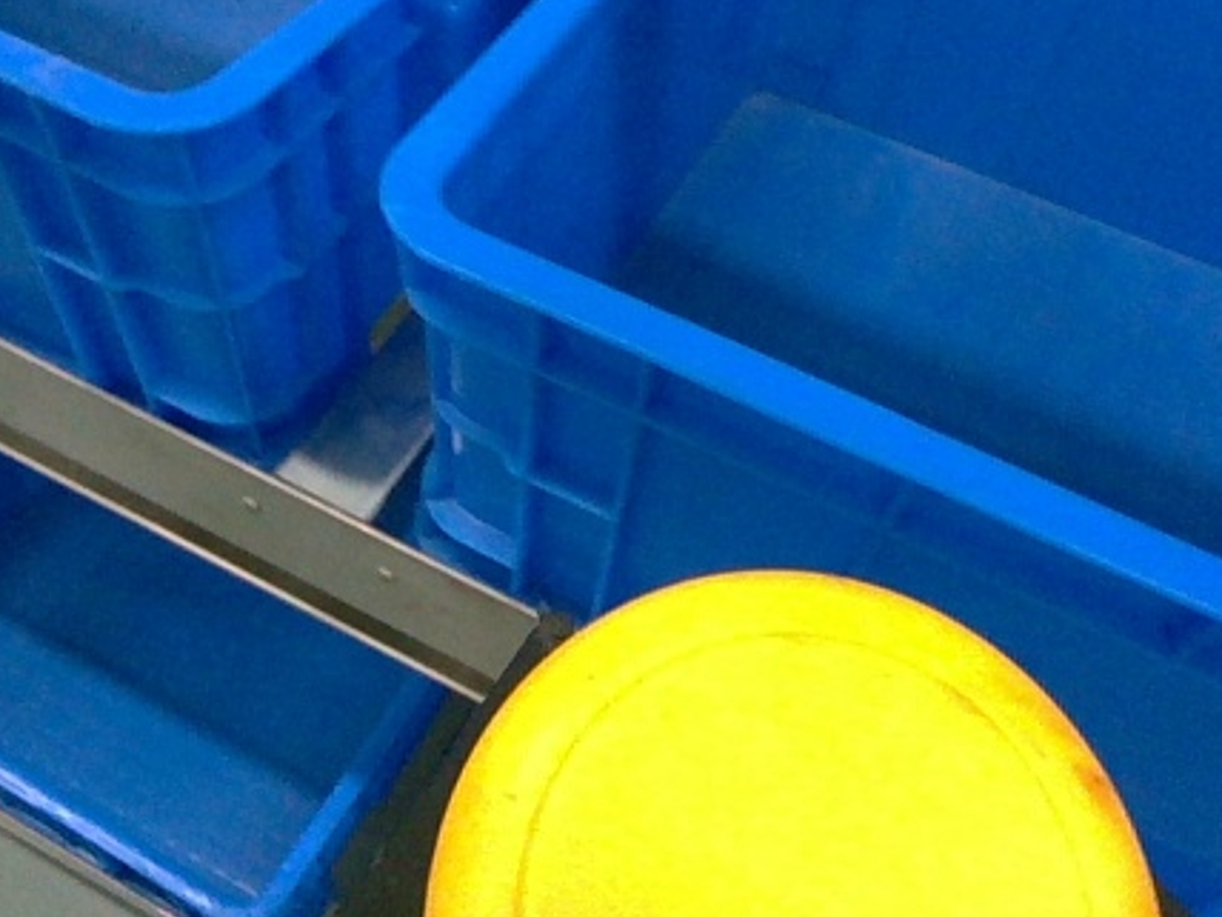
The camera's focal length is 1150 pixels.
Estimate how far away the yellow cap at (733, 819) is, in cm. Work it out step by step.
Physical span ≈ 3.9 cm
Edge pixels: (443, 819), (1129, 819)
Span in pixels = 1129 − 443 = 686 px
Depth = focal length × physical span / span in pixels = 1150 × 3.9 / 686 = 6.5 cm
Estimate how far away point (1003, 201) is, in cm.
55.0
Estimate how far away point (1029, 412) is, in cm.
48.3
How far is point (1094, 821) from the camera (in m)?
0.064
